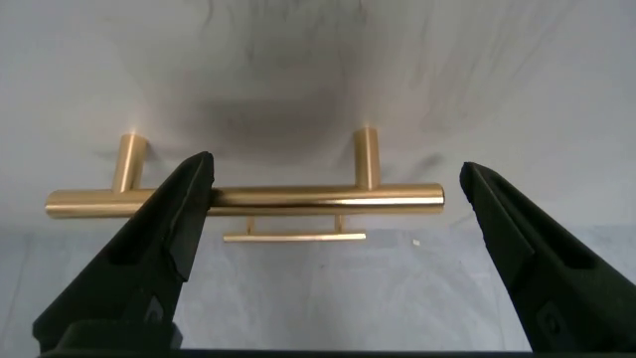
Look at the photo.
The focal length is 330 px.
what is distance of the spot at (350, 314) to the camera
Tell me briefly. The scene depth at the spot at (350, 314) is 48 cm.
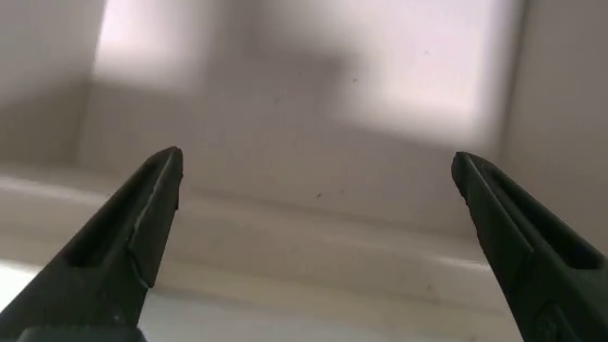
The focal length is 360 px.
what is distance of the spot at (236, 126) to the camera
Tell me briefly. The scene depth at the spot at (236, 126) is 26 cm.
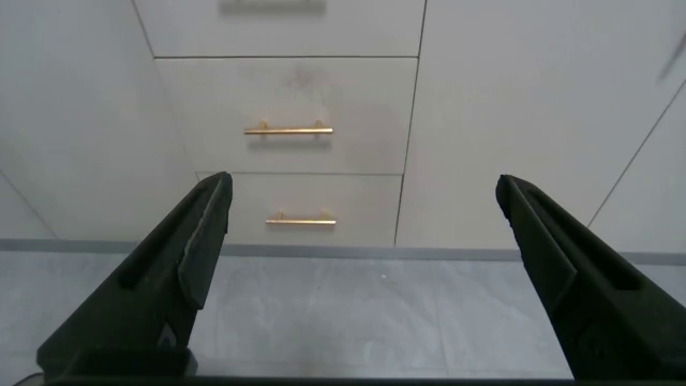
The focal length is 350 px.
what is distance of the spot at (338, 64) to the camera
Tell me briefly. The scene depth at the spot at (338, 64) is 53 cm.
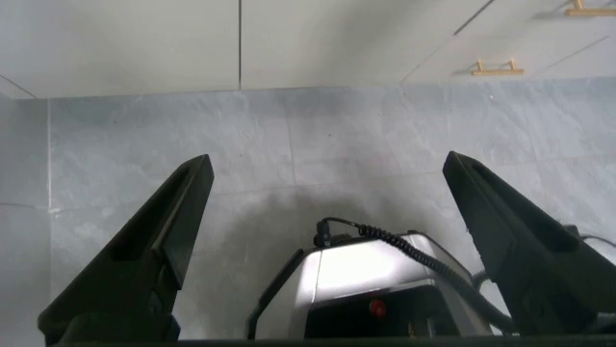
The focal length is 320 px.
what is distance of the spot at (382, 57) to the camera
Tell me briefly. The scene depth at the spot at (382, 57) is 64 cm.
